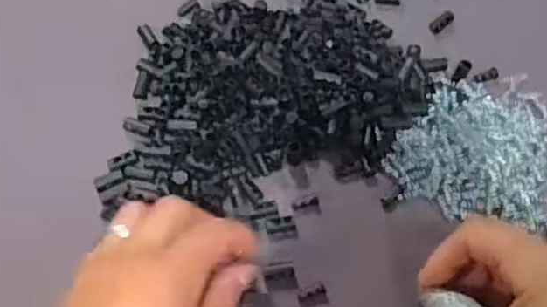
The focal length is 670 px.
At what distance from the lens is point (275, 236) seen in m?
0.40

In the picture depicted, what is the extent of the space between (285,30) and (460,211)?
164 millimetres

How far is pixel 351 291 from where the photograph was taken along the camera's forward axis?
38.2 centimetres

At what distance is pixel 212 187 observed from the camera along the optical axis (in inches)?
16.06

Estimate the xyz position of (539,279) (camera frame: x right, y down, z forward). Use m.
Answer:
(0.125, 0.059, 0.303)

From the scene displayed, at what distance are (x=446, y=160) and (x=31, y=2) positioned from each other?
375 millimetres

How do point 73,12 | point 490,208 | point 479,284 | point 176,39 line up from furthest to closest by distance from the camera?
point 73,12
point 176,39
point 490,208
point 479,284

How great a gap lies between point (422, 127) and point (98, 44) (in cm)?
32.1

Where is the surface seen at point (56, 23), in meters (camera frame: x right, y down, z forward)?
(-0.184, -0.110, 0.588)

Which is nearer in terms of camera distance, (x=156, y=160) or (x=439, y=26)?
(x=156, y=160)

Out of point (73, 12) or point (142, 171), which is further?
point (73, 12)

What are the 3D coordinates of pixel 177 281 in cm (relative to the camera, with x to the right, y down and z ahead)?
(-4.2, 5.7, 29.3)

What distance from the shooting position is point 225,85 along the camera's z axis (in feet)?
1.39

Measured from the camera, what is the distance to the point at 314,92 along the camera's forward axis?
16.50 inches

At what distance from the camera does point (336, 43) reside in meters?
0.44

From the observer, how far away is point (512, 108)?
427 millimetres

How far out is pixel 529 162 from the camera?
413mm

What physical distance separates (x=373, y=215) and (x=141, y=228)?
0.480 ft

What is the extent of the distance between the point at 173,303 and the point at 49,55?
0.35 m

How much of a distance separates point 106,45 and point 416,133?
317mm

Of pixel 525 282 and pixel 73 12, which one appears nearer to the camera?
pixel 525 282

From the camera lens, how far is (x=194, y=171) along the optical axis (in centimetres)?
40.9

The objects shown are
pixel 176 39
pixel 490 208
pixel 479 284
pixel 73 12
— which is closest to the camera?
pixel 479 284
